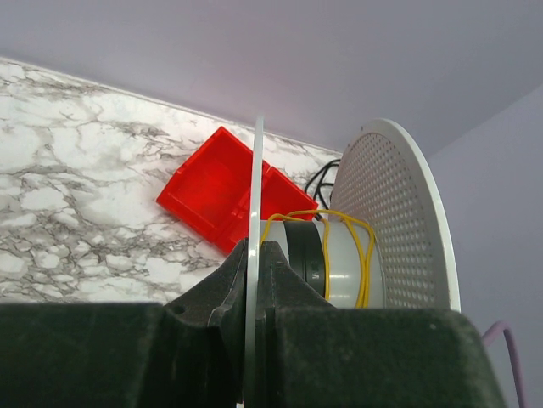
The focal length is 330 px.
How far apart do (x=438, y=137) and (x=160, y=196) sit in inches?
28.17

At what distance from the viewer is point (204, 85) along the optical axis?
664 millimetres

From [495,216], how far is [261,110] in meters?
0.590

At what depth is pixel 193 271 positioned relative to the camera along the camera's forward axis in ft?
1.839

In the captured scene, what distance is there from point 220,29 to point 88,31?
0.713ft

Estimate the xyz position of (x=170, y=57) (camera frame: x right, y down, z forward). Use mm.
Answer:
(-189, -274, 601)

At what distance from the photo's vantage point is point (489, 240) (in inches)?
30.18

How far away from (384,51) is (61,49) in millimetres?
581

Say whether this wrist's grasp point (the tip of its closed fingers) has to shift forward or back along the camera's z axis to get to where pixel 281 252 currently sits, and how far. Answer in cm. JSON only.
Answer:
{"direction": "back", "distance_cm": 2.4}

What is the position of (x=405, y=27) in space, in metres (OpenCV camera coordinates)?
(0.233, -0.317, 0.579)

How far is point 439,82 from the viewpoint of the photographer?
2.287 ft

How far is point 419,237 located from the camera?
12.8 centimetres

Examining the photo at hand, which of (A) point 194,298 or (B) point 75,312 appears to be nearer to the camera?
(B) point 75,312

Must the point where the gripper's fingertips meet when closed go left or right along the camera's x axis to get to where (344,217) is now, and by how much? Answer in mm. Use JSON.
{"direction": "right", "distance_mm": 45}

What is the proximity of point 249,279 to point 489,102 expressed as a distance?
878mm

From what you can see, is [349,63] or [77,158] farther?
[349,63]

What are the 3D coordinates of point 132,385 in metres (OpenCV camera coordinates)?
(-0.013, 0.017, 0.031)

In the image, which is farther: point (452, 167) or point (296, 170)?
point (452, 167)

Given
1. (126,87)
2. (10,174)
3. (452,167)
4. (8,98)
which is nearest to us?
(10,174)

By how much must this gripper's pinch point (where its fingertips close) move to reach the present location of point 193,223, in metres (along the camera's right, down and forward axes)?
(-0.130, 0.008, 0.414)

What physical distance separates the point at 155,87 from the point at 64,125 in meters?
0.185

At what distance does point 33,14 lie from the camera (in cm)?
51.6

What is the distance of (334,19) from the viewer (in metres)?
0.558

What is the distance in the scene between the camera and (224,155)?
0.658 meters

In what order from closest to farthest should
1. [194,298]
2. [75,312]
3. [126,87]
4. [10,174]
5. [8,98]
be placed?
[75,312]
[194,298]
[10,174]
[8,98]
[126,87]

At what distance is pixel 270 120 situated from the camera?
0.767 meters

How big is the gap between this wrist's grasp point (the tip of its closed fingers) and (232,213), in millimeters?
410
